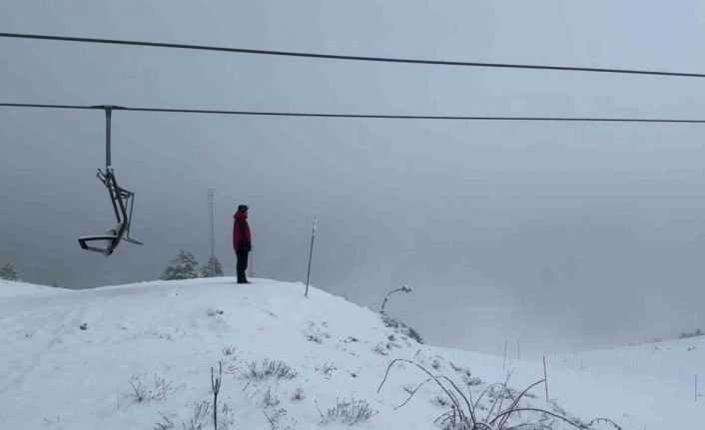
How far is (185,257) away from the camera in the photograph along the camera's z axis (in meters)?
43.4

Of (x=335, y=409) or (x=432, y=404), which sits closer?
(x=335, y=409)

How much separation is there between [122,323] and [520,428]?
6549mm

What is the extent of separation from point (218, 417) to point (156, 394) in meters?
0.93

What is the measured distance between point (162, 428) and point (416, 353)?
21.4 feet

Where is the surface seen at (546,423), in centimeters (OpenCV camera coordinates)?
(308, 331, 876)

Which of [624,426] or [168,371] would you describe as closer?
[168,371]

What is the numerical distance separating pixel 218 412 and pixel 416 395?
3.13m

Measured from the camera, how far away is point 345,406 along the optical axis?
6.69 meters

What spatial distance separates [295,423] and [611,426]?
909cm

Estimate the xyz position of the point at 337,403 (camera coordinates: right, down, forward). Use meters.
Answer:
(-0.19, 2.34, 6.84)

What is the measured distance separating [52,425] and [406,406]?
426 centimetres

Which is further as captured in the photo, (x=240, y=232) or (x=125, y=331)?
(x=240, y=232)

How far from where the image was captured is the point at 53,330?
8.98m

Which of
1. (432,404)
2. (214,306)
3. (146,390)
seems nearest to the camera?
(146,390)

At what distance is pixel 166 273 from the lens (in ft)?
139

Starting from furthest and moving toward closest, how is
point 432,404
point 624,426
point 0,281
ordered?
point 0,281 > point 624,426 > point 432,404

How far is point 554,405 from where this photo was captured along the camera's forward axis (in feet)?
35.4

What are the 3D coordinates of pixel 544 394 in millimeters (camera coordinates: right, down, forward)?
(5485, 5129, 15773)

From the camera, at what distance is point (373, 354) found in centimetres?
1012

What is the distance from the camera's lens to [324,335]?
10.4 m

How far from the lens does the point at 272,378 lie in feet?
24.1

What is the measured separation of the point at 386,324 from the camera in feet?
46.4
